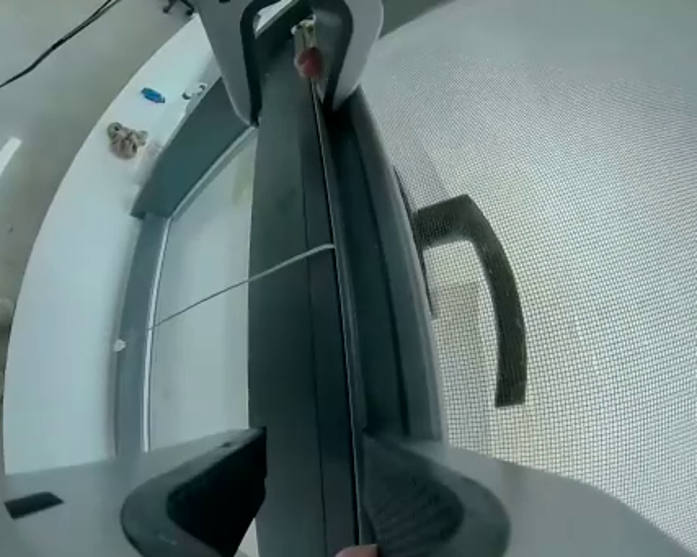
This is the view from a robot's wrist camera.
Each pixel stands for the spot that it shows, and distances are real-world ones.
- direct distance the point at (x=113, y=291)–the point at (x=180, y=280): 260mm
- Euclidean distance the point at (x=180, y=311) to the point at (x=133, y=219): 423mm
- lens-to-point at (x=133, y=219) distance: 598mm
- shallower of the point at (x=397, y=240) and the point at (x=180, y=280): The point at (x=397, y=240)
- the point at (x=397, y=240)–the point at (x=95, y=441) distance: 804mm
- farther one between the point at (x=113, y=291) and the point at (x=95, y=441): The point at (x=113, y=291)
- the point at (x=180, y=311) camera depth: 464mm
